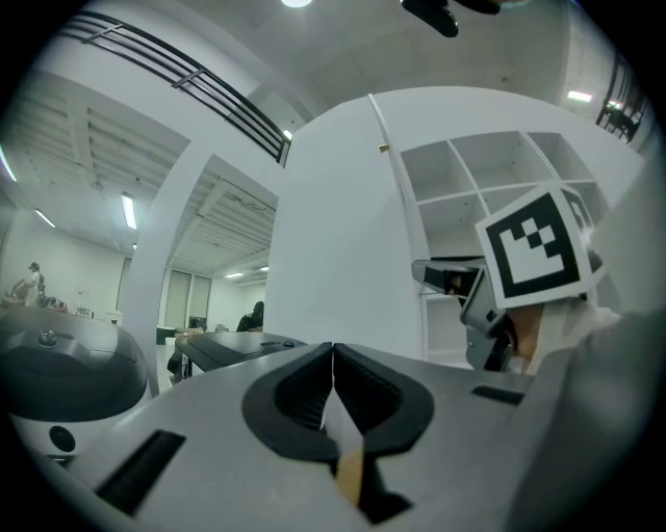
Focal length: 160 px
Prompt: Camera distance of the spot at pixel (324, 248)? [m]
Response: 1.04 meters

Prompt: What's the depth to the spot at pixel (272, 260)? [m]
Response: 1.34 meters

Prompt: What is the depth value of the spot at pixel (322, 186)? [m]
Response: 1.23 meters

